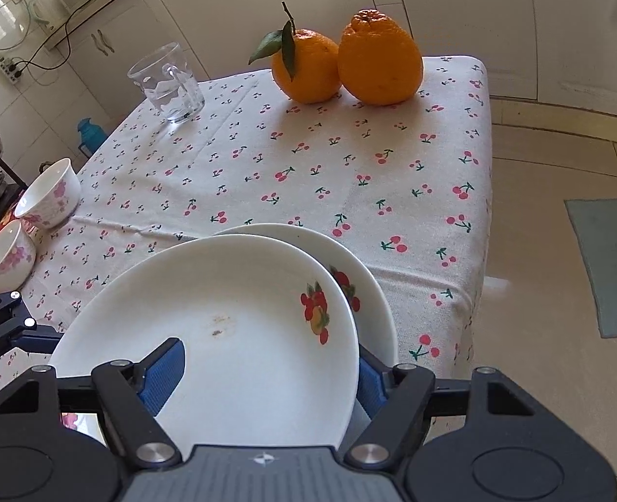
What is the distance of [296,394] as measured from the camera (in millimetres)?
145

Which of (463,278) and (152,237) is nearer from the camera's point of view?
(463,278)

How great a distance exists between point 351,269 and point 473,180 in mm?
140

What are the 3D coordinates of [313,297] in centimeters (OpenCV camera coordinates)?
(0.2, 2.0, 15.4)

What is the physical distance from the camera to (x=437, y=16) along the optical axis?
0.833 metres

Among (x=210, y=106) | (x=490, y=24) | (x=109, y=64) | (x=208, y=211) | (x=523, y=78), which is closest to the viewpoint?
(x=208, y=211)

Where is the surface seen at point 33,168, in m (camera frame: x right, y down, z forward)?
(-1.387, -0.445, 1.432)

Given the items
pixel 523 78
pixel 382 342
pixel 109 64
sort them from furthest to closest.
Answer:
pixel 109 64 → pixel 523 78 → pixel 382 342

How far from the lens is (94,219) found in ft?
1.256

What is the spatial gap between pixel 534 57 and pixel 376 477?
1152mm

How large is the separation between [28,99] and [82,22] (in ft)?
1.669

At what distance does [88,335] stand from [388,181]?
227 mm

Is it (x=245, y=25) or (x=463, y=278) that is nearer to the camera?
(x=463, y=278)

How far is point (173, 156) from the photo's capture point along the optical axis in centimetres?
40.3

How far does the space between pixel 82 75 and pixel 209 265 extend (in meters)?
2.033

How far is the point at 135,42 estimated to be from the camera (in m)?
1.265

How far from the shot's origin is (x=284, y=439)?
13.2 centimetres

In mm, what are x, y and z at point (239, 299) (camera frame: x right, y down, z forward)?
(-35, 25, 181)

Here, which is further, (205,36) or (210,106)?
(205,36)

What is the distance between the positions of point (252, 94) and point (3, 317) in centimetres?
37.6

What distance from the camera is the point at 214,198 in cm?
32.1

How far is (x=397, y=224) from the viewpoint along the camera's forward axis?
242mm

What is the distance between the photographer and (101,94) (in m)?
1.640
